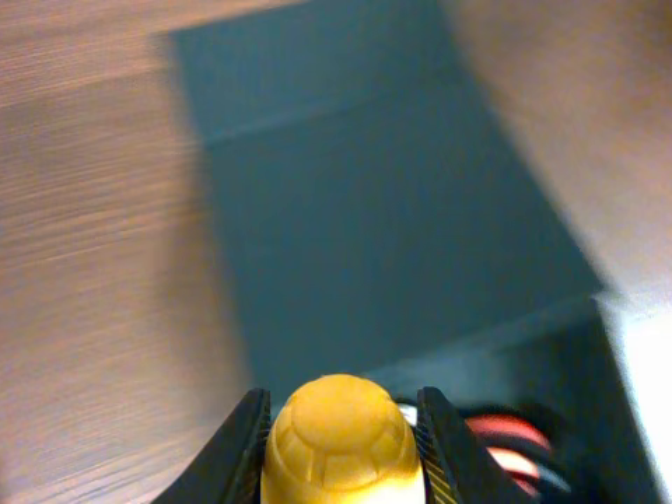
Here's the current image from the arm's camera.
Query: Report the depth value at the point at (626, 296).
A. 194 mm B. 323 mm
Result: B
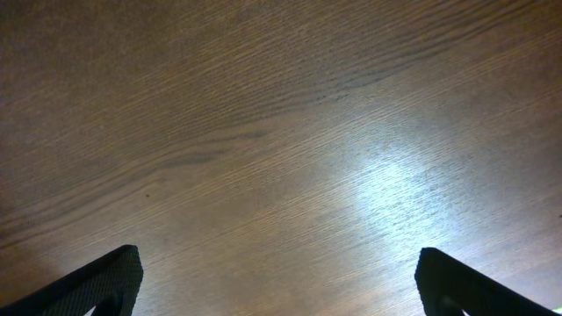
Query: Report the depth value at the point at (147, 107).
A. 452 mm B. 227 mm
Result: B
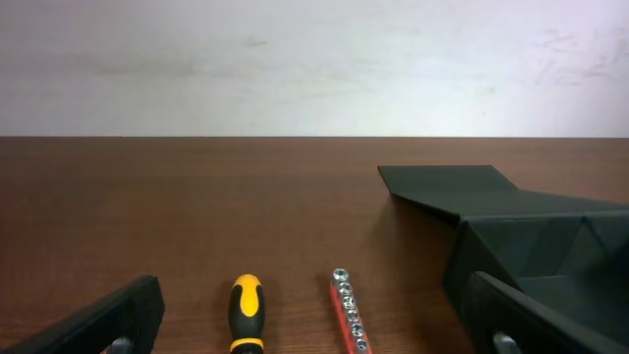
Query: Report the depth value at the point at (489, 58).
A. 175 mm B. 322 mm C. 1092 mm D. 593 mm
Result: D
